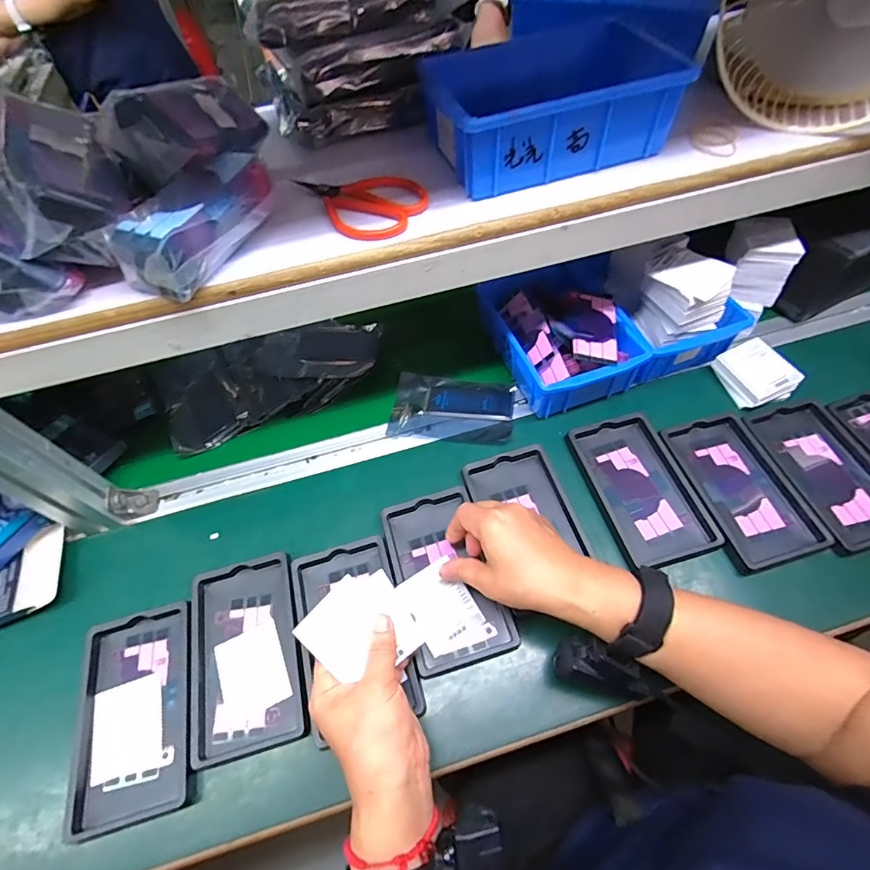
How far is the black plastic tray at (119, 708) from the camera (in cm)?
39.4
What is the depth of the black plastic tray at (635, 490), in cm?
47.9
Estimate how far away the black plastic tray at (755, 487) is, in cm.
47.4
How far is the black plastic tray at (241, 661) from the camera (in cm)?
41.6
